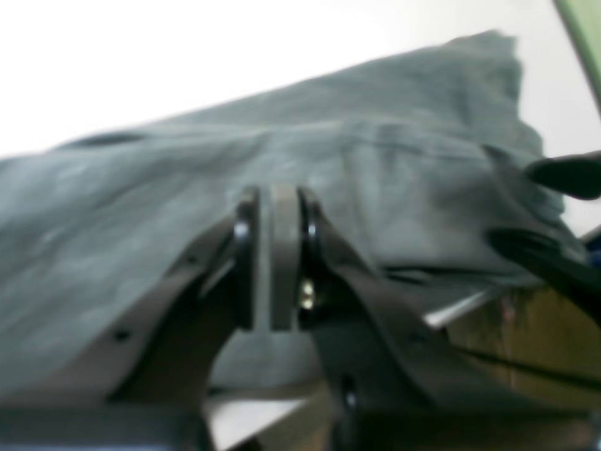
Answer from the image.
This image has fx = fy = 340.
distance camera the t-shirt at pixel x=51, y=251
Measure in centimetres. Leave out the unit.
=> 15.7
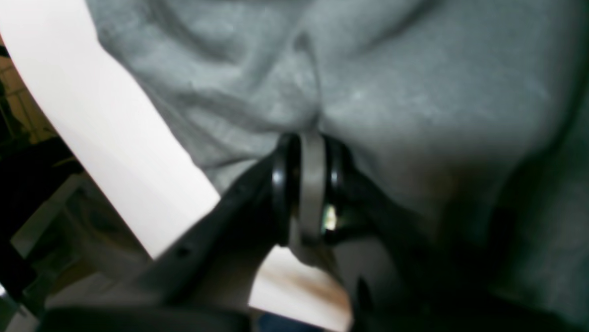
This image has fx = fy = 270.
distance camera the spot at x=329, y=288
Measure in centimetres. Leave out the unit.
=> 16.5
